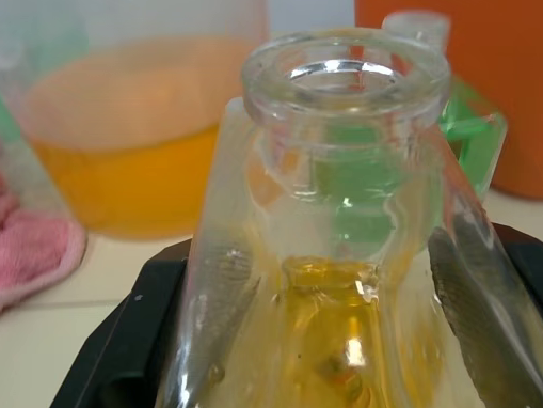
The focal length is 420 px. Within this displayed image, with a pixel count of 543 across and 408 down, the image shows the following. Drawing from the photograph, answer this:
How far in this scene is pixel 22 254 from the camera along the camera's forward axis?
10.13 inches

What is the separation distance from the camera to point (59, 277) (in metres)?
0.260

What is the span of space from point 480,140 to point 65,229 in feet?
0.847

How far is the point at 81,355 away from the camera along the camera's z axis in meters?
0.062

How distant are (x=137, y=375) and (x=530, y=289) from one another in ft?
0.199

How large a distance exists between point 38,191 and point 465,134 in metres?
0.278

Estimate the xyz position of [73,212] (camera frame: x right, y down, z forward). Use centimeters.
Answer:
(-13.4, 0.5, 29.1)

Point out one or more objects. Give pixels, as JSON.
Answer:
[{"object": "square bottle", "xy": [348, 295]}]

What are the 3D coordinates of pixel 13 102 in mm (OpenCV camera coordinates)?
(-138, -54, 229)

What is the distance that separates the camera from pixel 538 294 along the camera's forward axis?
2.48 inches

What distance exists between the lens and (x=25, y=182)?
0.988ft

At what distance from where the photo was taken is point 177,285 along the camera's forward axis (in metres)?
0.069

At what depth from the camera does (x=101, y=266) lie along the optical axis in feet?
0.896

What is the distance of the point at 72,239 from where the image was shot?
0.279 metres
